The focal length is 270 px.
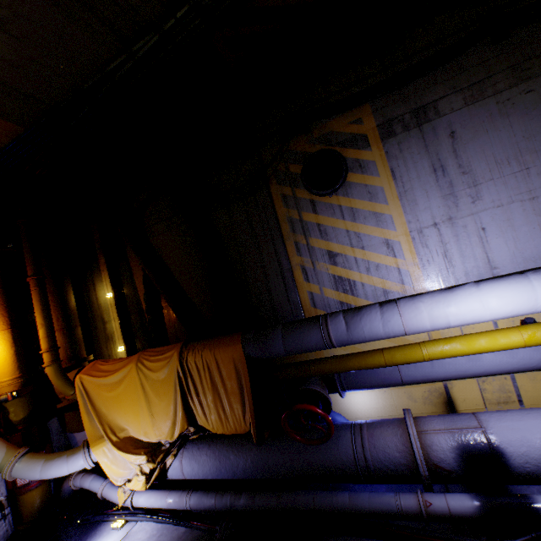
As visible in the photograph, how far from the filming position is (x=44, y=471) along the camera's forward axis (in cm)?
443

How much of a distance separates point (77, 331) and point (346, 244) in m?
6.19

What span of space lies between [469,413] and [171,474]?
15.6ft

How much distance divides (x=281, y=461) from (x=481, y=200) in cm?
489

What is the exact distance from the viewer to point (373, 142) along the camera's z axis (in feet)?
15.0

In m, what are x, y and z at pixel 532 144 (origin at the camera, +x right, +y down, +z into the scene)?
(3.73, -1.78, 3.84)

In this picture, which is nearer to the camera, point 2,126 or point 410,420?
point 410,420

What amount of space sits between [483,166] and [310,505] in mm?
5283

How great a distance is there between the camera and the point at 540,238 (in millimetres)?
3834

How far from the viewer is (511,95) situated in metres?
3.91

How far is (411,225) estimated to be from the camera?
441 centimetres

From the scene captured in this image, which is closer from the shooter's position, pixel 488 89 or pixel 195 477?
pixel 488 89

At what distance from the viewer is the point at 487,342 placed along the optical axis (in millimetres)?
3189

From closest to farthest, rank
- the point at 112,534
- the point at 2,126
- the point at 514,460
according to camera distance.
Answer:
the point at 514,460
the point at 112,534
the point at 2,126

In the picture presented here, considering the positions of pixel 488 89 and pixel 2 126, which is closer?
pixel 488 89

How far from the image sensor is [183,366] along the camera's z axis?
4.55m

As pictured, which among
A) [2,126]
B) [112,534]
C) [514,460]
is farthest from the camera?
[2,126]

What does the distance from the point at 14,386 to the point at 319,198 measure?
6.76 metres

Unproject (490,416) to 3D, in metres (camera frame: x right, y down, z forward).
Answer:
(2.70, 1.79, 3.32)

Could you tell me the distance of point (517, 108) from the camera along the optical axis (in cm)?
389

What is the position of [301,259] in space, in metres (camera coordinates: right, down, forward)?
(0.58, -0.20, 5.08)

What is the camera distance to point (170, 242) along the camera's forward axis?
20.2 feet

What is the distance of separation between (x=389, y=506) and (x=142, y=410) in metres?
4.03
